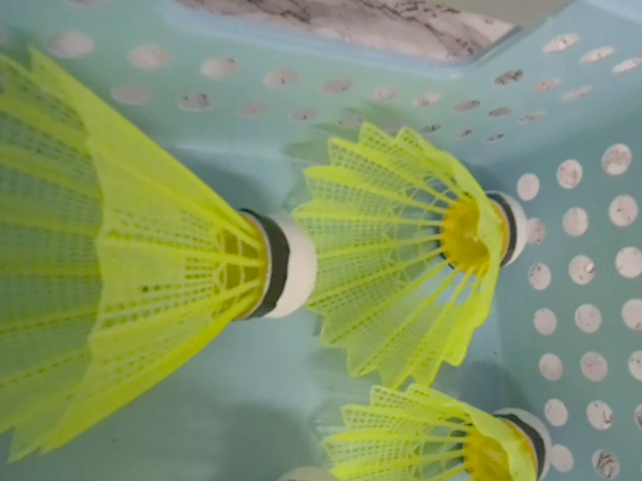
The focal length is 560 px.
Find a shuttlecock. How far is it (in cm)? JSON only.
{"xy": [104, 264], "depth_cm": 8.2}
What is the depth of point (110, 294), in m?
0.085
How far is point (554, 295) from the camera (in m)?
0.192
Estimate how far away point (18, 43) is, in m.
0.097
